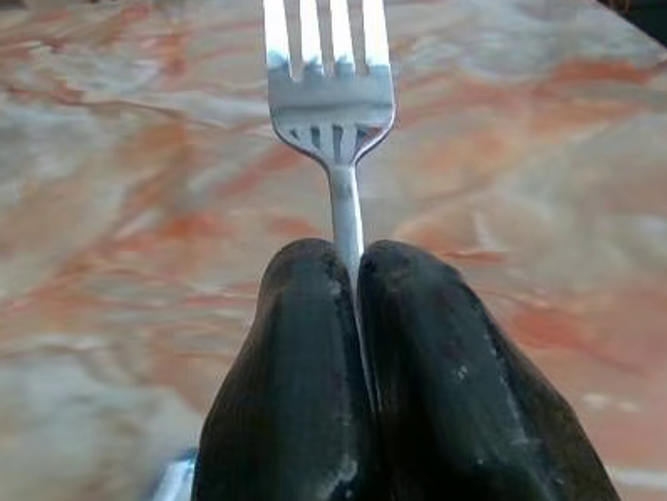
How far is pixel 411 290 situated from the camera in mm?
79

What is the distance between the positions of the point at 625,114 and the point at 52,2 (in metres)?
0.864

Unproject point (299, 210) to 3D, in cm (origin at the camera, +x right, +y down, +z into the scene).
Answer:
(-1.9, -2.2, 36.0)

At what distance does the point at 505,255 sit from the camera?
0.315m

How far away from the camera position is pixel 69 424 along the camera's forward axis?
250 mm

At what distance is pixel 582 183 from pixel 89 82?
1.307ft

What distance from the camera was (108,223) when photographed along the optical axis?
365 millimetres

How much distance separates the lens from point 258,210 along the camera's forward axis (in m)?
0.363

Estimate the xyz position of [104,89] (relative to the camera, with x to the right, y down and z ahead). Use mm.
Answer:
(-188, -132, 536)

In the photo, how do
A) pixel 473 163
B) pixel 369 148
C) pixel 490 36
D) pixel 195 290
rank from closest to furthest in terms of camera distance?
pixel 369 148
pixel 195 290
pixel 473 163
pixel 490 36

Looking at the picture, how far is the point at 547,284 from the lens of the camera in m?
0.297

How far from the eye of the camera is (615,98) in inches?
17.32

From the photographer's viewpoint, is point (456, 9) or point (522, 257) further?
point (456, 9)

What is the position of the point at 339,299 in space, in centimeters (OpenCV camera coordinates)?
(0.0, 0.5, 7.9)

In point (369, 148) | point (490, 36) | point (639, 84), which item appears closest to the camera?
point (369, 148)

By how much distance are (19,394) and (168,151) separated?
0.677ft

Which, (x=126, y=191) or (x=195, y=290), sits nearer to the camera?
(x=195, y=290)

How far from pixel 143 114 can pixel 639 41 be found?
37.4 centimetres

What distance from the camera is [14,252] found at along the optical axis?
0.348 m

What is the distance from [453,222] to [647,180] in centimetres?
10.5

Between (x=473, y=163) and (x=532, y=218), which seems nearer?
(x=532, y=218)

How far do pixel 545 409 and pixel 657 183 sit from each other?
326 mm

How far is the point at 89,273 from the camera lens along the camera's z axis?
1.075ft
